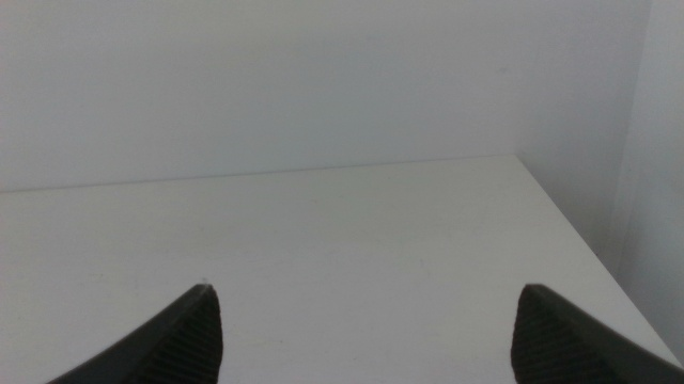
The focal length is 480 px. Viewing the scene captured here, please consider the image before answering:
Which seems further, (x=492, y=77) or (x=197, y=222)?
(x=492, y=77)

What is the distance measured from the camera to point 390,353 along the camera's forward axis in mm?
358

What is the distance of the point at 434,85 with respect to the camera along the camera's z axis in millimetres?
604

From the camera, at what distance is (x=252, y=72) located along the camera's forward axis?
59.5 centimetres

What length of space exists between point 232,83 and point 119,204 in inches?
8.09

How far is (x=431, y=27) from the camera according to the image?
0.569 m

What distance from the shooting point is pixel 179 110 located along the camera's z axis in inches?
24.41

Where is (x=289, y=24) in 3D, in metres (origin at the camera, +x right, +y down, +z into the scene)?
(-0.062, -0.197, 0.567)

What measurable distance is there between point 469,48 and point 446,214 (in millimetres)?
208

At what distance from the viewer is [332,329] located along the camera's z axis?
1.262ft

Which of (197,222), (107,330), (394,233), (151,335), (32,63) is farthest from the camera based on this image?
(32,63)

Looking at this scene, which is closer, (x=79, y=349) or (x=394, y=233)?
(x=79, y=349)

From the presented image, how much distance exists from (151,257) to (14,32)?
329 millimetres

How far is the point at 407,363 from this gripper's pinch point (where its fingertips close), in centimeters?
25.1

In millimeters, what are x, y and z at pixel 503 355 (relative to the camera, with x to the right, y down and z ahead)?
(116, 118, 350)

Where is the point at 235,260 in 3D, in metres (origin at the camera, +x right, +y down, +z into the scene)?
(-0.105, 0.068, 0.478)

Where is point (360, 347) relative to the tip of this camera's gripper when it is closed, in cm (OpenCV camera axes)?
(0.7, 8.6, 24.7)

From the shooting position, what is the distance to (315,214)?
55.0cm

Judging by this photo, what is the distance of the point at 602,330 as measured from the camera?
92 mm

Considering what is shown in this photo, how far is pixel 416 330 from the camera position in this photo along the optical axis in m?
0.378

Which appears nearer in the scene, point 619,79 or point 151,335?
point 151,335

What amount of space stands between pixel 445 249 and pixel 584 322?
0.384 metres

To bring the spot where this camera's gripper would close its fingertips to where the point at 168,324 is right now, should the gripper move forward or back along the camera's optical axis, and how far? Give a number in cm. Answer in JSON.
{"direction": "back", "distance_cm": 2.5}

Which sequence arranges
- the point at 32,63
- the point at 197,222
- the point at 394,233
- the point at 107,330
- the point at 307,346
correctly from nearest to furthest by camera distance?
the point at 307,346, the point at 107,330, the point at 394,233, the point at 197,222, the point at 32,63

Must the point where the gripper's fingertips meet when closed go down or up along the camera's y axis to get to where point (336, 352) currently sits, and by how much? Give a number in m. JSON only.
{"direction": "down", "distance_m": 0.089}

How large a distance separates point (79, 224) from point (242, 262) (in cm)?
22.8

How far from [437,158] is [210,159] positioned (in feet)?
1.010
